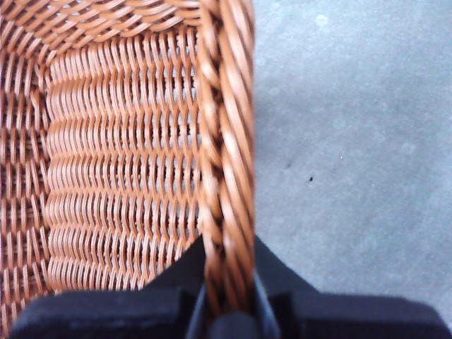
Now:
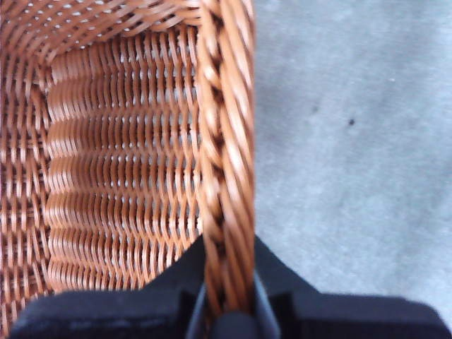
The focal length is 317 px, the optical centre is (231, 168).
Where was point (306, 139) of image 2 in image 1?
[279, 184]
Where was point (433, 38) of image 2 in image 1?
[370, 137]
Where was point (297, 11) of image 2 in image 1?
[289, 99]
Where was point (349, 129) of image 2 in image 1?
[308, 183]
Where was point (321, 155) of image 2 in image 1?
[287, 197]
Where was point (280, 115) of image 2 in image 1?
[264, 163]
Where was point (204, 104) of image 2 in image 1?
moved
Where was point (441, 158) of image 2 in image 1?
[363, 214]
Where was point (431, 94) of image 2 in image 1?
[363, 171]
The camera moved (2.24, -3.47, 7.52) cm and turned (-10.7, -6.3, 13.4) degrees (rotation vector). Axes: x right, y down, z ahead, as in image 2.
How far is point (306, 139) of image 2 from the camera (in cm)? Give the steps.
Match in image 1: (279, 184)
Lens distortion: small
Corrected for the turn = (279, 184) rotated by (10.7, 6.3, -13.4) degrees = (311, 108)
Parallax in y = 108 - 139 = -31 px
Pixels from centre = 108 - 168 = -60 px
Depth = (focal length * move down - pixels from centre * move ahead) / parallax = (317 * (-3.47) - (-60) * 7.52) / (-31) = (-1099.99 - (-451.2)) / (-31) = -648.79 / (-31) = 20.9 cm
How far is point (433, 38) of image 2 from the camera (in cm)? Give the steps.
Match in image 1: (370, 137)
Lens distortion: small
Corrected for the turn = (370, 137) rotated by (10.7, 6.3, -13.4) degrees = (402, 32)
Parallax in x = 402 - 433 = -31 px
Pixels from centre = 402 - 231 = 171 px
Depth = (focal length * move right - pixels from centre * move ahead) / parallax = (317 * 2.24 - 171 * 7.52) / (-31) = (710.08 - 1285.92) / (-31) = -575.84 / (-31) = 18.6 cm
